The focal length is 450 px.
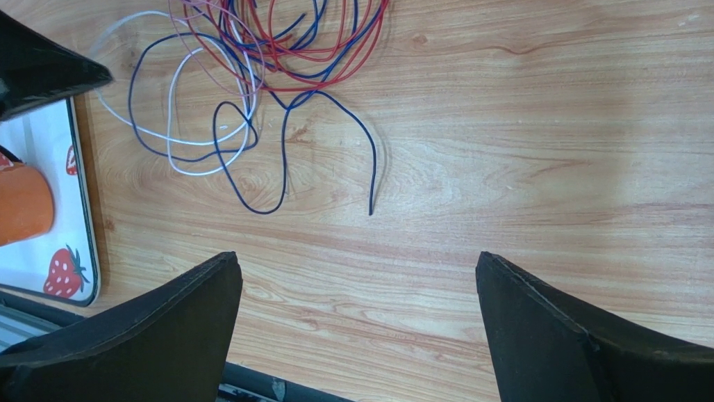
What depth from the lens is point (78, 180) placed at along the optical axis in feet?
1.55

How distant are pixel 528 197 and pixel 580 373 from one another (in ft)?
0.64

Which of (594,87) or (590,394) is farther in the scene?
(594,87)

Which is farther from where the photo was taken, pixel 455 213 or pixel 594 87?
pixel 455 213

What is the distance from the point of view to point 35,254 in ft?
1.78

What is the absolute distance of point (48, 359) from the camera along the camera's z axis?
0.06m

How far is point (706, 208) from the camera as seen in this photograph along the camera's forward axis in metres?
0.22

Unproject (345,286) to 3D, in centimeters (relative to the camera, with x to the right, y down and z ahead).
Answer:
(-0.8, 6.3, 33.1)

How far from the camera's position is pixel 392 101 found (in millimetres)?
290

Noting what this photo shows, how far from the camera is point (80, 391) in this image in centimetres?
6.5

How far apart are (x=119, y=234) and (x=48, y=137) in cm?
14.2

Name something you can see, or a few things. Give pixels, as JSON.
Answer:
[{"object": "cables", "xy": [265, 23]}]

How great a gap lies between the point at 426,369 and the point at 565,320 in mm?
243

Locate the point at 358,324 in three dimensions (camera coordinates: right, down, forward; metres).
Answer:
(0.001, 0.091, 0.330)

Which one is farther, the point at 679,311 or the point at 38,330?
the point at 38,330

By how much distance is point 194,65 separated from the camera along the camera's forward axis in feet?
1.22

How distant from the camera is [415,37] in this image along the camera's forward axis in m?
0.28

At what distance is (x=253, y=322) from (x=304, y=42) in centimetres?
23.2
